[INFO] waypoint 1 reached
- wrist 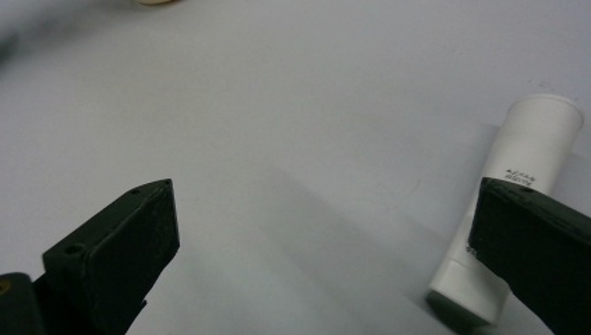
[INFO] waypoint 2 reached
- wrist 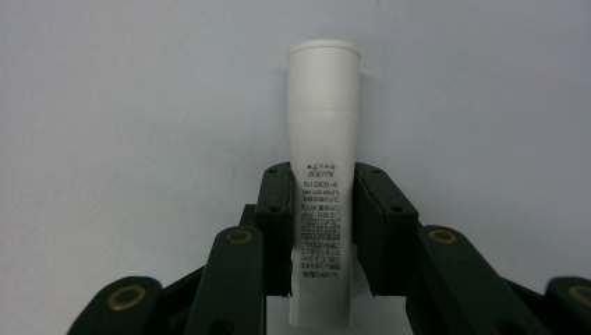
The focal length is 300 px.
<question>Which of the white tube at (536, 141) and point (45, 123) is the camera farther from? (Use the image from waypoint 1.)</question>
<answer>Point (45, 123).</answer>
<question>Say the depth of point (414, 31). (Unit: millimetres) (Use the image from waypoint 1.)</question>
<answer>Approx. 183 mm.</answer>
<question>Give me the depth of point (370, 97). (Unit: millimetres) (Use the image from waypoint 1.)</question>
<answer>Approx. 164 mm.</answer>
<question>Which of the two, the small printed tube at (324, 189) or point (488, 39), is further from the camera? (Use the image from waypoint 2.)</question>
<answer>Point (488, 39).</answer>
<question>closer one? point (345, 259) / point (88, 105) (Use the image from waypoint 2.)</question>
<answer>Point (345, 259).</answer>
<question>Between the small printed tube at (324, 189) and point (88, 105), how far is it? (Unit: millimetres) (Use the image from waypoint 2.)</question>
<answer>Approx. 107 mm.</answer>
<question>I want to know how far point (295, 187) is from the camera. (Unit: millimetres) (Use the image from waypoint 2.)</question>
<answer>Approx. 80 mm.</answer>
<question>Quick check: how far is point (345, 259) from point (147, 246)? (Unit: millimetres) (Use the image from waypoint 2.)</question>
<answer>Approx. 82 mm.</answer>
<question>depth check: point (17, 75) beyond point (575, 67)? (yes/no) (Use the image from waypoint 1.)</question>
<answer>Yes.</answer>
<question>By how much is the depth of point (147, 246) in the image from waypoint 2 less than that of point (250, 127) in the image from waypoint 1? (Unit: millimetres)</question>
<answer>53 mm.</answer>
